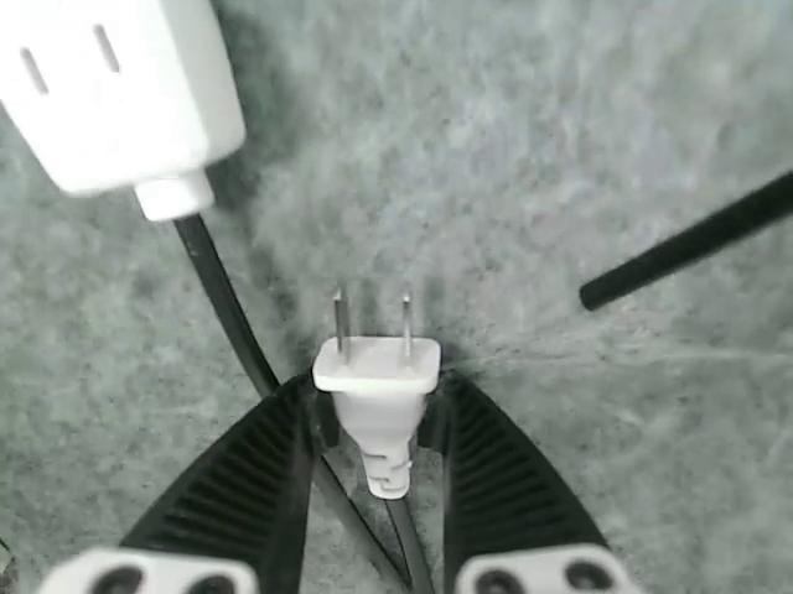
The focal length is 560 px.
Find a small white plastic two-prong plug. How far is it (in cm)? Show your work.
Position in the image: (381, 378)
Endpoints: (313, 374), (425, 404)
Size in the image = √((425 - 313)² + (404 - 374)²) = 116 px
Physical size ≈ 2.2 cm
Depth = focal length · physical size / size in the image = 560 · 2.2 / 116 = 10.6 cm
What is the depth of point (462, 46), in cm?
8.7
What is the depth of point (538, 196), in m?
0.10
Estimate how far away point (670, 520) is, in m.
0.12
